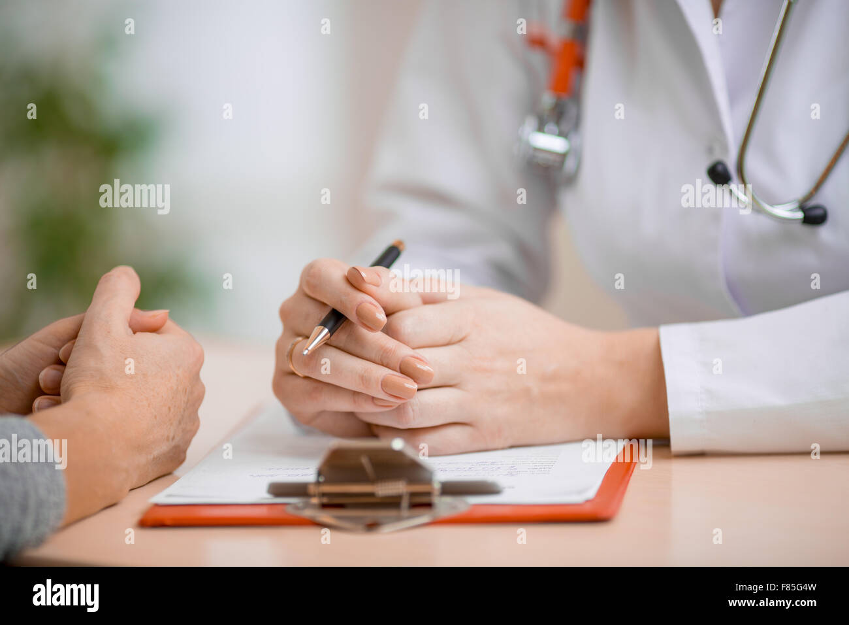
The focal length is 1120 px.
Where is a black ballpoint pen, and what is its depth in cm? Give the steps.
Position in the image: (338, 316)
Edge pixels: (303, 354), (401, 240)
Size in pixels = sqrt((401 - 303)^2 + (354 - 240)^2) = 150 px
True size: about 7.8 cm
Depth = focal length * true size / size in pixels = 1120 * 7.8 / 150 = 58.2 cm
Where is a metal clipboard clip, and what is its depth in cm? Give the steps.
Position in the image: (377, 489)
Edge pixels: (268, 487), (499, 491)
Size in pixels = sqrt((499 - 268)^2 + (491 - 487)^2) = 231 px
True size: about 10.0 cm
Depth = focal length * true size / size in pixels = 1120 * 10.0 / 231 = 48.5 cm
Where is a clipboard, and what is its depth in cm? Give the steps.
Position in the image: (448, 512)
Edge pixels: (143, 516), (622, 495)
Size in pixels = sqrt((622 - 143)^2 + (516 - 495)^2) = 479 px
True size: about 20.8 cm
Depth = focal length * true size / size in pixels = 1120 * 20.8 / 479 = 48.6 cm
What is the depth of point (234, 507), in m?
0.500
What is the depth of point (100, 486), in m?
0.506
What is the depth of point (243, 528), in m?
0.485
